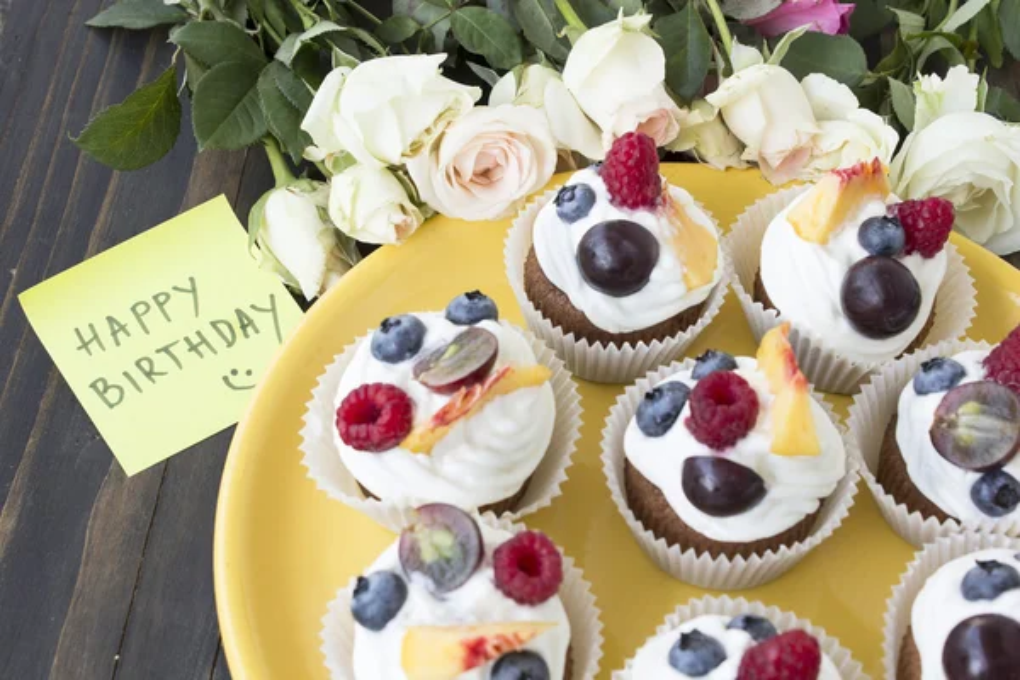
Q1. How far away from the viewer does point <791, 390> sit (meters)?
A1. 0.410 metres

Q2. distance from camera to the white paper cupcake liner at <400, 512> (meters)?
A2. 0.432 metres

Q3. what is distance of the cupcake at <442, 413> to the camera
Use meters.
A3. 0.413 metres

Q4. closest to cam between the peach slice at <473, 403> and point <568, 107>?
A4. the peach slice at <473, 403>

